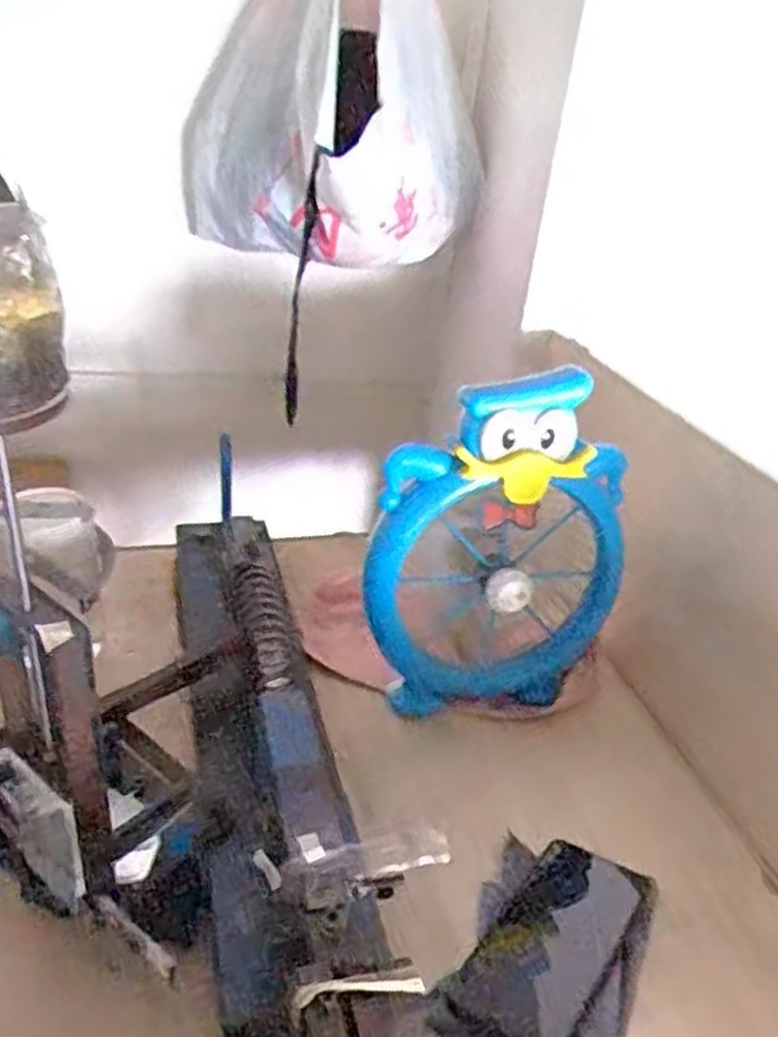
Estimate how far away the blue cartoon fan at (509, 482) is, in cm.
68.8
